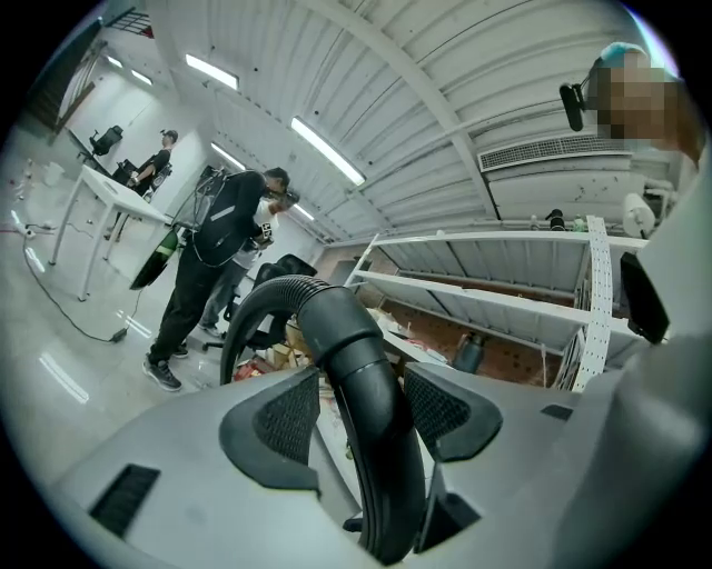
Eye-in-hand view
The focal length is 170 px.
Q: Please estimate how far pixel column 216, row 205 lies from pixel column 314, row 173.
A: 2.98 meters B: 1.54 meters
A: A
Q: How far is pixel column 466, row 343 from where the picture was taken?
A: 0.47 meters B: 0.29 meters C: 0.77 meters D: 1.27 meters
A: C
Q: Is pixel column 335, row 143 out past 1 meter from the camera?
A: Yes B: No
A: A
Q: Between pixel column 426, row 402 and pixel column 216, row 205, how much farther out is the latter?
A: 0.84 meters B: 0.39 meters C: 0.58 meters D: 1.24 meters
A: C
Q: closest to cam between pixel column 314, row 173 and pixel column 455, row 245?
A: pixel column 314, row 173 B: pixel column 455, row 245
A: B
Q: If you measured straight from pixel column 484, row 192 to pixel column 426, row 402 with a ruler, what would you get?
A: 1.09 meters B: 0.58 meters C: 2.04 meters
A: C
Q: What distance separates pixel column 466, row 343 from pixel column 455, row 245?
A: 0.79 meters B: 1.71 meters C: 3.71 meters
A: A
